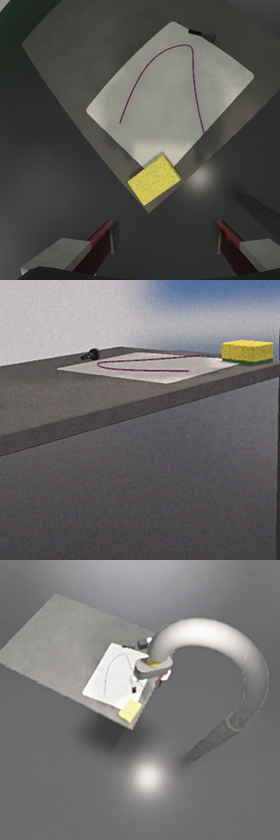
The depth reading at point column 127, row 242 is 124.5 centimetres.
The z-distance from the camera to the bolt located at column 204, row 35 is 38.8 centimetres.
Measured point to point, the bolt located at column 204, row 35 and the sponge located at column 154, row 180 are 35.7 centimetres apart.
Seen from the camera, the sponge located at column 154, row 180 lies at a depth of 35.9 centimetres.
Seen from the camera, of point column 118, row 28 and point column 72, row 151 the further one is point column 72, row 151.
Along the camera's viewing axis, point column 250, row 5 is 119.0 centimetres out.
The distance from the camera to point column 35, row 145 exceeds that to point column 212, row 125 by 123.3 centimetres.
